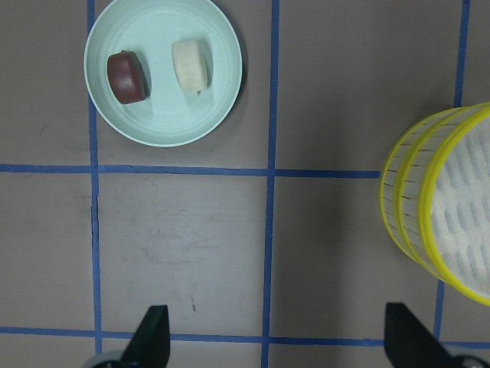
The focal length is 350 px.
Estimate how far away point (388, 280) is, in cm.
49.1
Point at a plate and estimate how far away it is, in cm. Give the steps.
Pixel: (172, 116)
Endpoints: (85, 73), (241, 73)
Size in pixels = 241 - 85 = 156 px
Real size ~ 19.7 cm
Depth = focal length * real size / size in pixels = 350 * 19.7 / 156 = 44.2 cm
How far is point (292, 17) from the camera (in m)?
0.457
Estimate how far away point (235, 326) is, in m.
0.503
